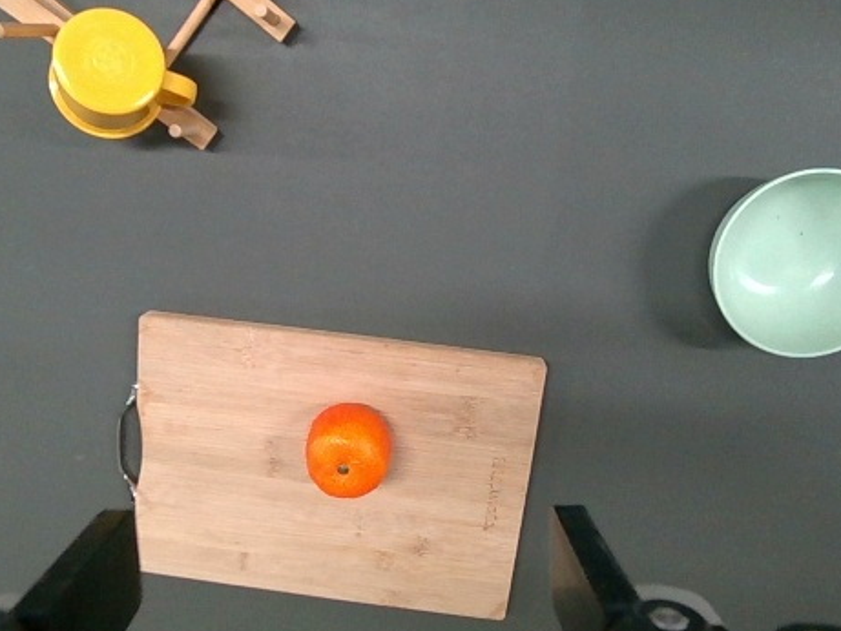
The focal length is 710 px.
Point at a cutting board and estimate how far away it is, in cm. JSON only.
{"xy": [230, 507], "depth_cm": 60.6}
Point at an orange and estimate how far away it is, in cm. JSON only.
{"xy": [347, 444], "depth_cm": 52.6}
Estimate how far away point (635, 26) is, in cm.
51.3
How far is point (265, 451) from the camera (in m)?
0.591
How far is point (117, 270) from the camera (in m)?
0.578
